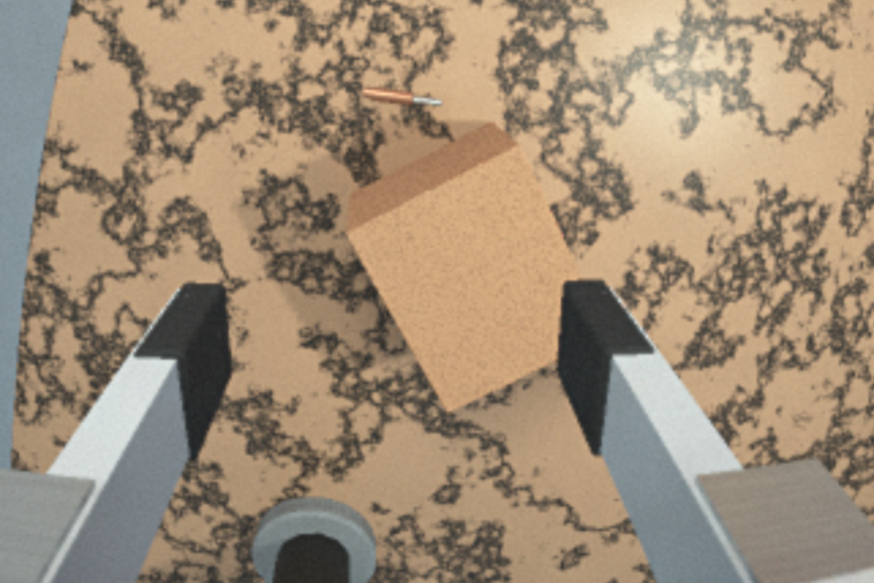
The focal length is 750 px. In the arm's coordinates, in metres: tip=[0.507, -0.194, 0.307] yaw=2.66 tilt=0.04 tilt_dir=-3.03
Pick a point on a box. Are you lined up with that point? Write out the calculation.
Box: at (466, 262)
Spot straight below the gripper: (378, 136)
Offset right in the image ≈ 0.042 m
Offset up in the image ≈ -0.052 m
Image right, in the arm's axes = (cos(yaw), sin(yaw)) = (cos(2.66), sin(2.66)) = (-0.886, 0.463)
Image up, in the arm's axes = (-sin(yaw), cos(yaw)) = (-0.463, -0.886)
Move = offset right * image right + offset up * image up = 0.042 * (-0.886, 0.463) + (-0.052) * (-0.463, -0.886) = (-0.013, 0.066) m
New position = tip + move = (0.507, -0.194) + (-0.013, 0.066) = (0.494, -0.128) m
Distance to move = sqrt((-0.013)^2 + 0.066^2) = 0.067 m
Lined up (within 0.02 m)? 0.067 >= 0.02, so no
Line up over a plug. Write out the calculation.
Plug: at (398, 96)
Spot straight below the gripper: (378, 136)
Offset right in the image ≈ 0.012 m
Offset up in the image ≈ 0.024 m
Image right, in the arm's axes = (cos(yaw), sin(yaw)) = (cos(2.66), sin(2.66)) = (-0.886, 0.463)
Image up, in the arm's axes = (-sin(yaw), cos(yaw)) = (-0.463, -0.886)
Move = offset right * image right + offset up * image up = 0.012 * (-0.886, 0.463) + 0.024 * (-0.463, -0.886) = (-0.022, -0.016) m
New position = tip + move = (0.507, -0.194) + (-0.022, -0.016) = (0.485, -0.210) m
Distance to move = sqrt((-0.022)^2 + (-0.016)^2) = 0.027 m
Lined up already (within 0.02 m)? 0.027 >= 0.02, so no
